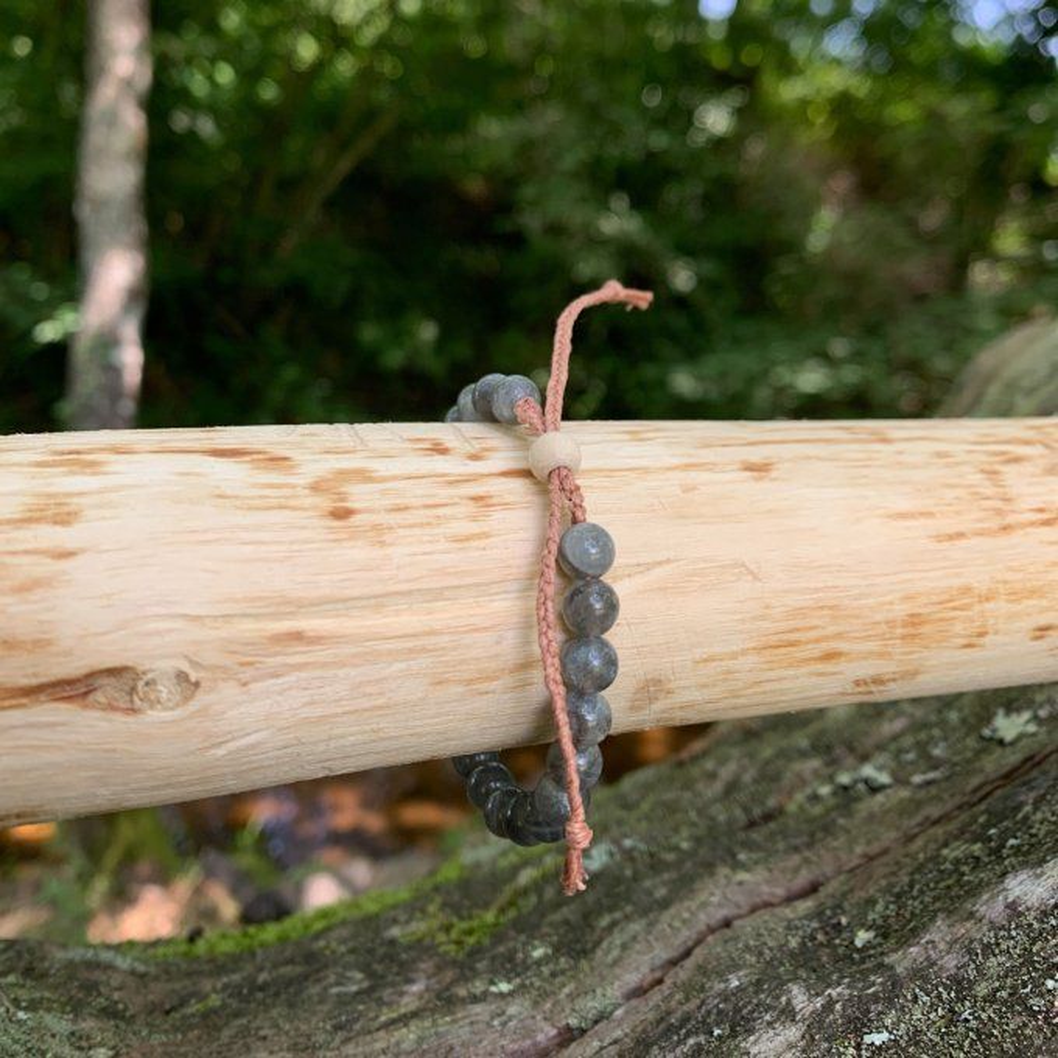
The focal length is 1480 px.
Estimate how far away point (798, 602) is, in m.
0.204
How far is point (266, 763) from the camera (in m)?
0.187
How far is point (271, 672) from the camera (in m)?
0.181
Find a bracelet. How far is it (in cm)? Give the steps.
Location: (581, 616)
Edges: (567, 892), (576, 299)
Size in pixels = sqrt((576 - 567)^2 + (892 - 299)^2) = 593 px
Actual size ≈ 7.7 cm
Depth = focal length * actual size / size in pixels = 1480 * 7.7 / 593 = 19.2 cm
